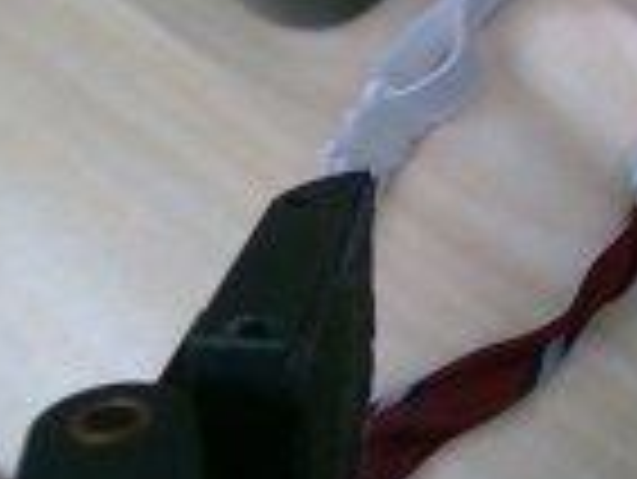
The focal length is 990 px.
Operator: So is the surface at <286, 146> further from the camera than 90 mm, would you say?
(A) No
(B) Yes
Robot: (B) Yes
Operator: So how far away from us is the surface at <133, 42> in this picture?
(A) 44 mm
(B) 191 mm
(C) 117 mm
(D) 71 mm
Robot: (B) 191 mm
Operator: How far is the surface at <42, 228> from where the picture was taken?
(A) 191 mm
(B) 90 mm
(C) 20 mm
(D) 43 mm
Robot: (A) 191 mm
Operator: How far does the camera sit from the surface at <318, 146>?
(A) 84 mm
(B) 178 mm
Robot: (B) 178 mm
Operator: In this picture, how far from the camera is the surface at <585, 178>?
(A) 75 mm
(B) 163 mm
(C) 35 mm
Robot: (B) 163 mm
